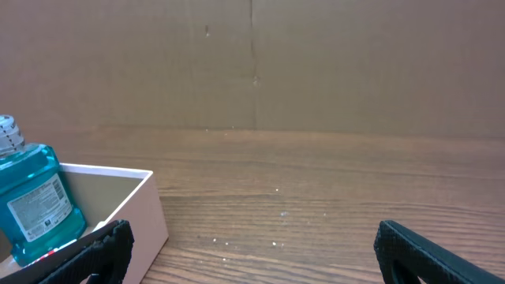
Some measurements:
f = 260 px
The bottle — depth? 29.0 centimetres
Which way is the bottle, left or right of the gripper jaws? Left
